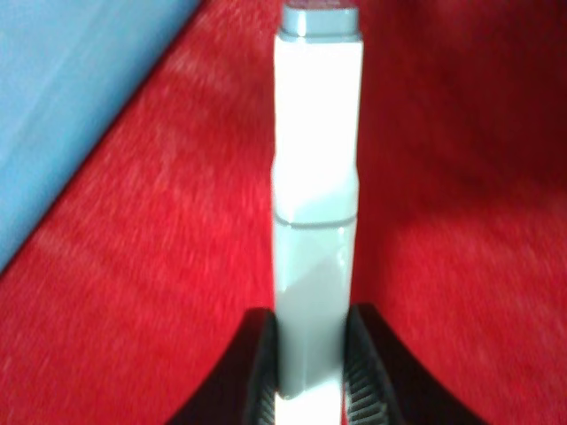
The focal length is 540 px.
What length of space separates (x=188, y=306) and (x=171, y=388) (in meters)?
0.04

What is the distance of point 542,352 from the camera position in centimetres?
18.4

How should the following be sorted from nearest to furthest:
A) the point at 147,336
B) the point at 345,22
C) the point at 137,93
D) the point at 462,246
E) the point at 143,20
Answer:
the point at 345,22 < the point at 143,20 < the point at 137,93 < the point at 462,246 < the point at 147,336

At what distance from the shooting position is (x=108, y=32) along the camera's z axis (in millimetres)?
121

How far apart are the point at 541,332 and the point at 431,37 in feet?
0.35

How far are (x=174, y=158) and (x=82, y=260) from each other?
49 mm

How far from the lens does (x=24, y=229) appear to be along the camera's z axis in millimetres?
154

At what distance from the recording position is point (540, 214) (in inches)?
6.18

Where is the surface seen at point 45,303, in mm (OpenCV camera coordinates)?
(-78, 31, 179)

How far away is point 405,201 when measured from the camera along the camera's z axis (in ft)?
0.51

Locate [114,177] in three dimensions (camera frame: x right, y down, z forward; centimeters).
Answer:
(-4.8, -0.9, 15.5)

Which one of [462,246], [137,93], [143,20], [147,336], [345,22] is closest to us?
[345,22]

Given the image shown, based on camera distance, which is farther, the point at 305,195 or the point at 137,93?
the point at 137,93

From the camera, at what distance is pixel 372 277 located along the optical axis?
0.17 m

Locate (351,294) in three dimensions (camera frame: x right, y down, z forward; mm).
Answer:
(22, 27, 174)

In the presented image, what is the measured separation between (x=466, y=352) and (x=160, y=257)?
107 mm

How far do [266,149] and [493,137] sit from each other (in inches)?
2.40

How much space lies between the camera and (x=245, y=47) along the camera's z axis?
0.14 m

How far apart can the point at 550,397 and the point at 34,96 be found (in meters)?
0.19

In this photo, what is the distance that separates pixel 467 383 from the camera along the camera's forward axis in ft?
0.63

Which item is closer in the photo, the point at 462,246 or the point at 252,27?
the point at 252,27

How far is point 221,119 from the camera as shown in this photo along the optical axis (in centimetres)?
14.5
